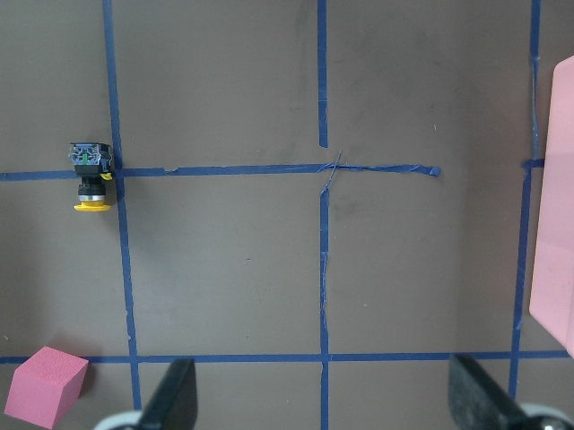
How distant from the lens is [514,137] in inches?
18.70

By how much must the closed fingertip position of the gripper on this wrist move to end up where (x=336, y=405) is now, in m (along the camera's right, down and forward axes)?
(0.050, 0.184, 0.371)

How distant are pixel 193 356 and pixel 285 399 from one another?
13.0 cm

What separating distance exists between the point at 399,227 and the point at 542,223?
0.532 feet

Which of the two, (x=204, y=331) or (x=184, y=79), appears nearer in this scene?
(x=184, y=79)

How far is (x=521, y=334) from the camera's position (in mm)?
509

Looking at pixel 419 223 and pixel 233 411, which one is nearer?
pixel 419 223

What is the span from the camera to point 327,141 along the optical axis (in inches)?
18.96

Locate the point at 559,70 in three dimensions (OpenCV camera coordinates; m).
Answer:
(0.295, -0.159, 0.450)

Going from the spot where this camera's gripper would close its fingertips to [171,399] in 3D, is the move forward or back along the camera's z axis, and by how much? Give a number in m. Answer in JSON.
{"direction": "back", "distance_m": 0.042}

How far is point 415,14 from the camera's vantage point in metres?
0.458

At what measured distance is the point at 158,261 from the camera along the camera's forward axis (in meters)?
0.509

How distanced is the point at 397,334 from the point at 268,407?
0.622ft

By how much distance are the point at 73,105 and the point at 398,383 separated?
51.9 cm

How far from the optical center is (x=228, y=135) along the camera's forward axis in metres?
0.484

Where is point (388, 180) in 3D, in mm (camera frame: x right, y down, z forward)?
(118, -42, 486)

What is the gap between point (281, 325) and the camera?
0.517m

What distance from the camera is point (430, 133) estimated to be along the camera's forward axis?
47.7cm

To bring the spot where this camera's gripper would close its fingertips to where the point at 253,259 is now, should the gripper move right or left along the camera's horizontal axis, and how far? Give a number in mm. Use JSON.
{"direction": "left", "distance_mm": 54}

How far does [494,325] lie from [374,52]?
1.170ft

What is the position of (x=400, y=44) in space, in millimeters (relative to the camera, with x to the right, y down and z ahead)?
(125, -192, 463)

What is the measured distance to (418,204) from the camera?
1.606 ft

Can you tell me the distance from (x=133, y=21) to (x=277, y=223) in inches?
11.06

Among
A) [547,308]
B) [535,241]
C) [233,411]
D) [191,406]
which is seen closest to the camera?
[191,406]

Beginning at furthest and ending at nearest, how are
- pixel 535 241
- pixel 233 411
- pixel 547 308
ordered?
pixel 233 411 > pixel 535 241 > pixel 547 308

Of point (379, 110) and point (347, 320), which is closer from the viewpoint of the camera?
point (379, 110)

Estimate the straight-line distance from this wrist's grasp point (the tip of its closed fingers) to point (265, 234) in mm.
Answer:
344
